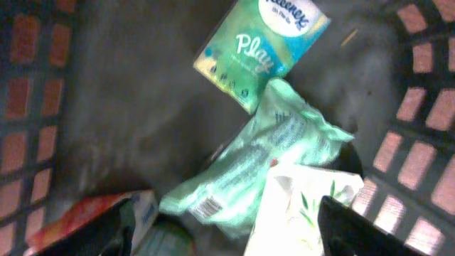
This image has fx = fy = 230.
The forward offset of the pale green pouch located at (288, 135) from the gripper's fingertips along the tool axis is 56 millimetres.
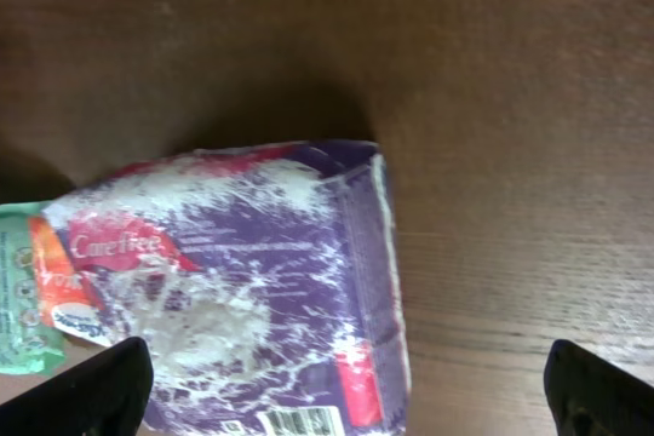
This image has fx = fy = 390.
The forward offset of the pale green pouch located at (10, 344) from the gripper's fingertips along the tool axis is 99 millimetres.
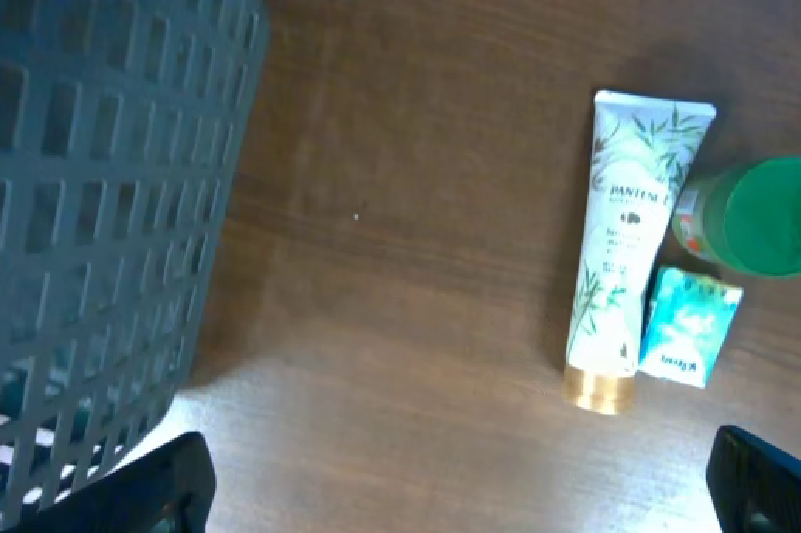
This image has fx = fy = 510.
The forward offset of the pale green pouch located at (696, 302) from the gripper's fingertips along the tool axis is 224 millimetres.
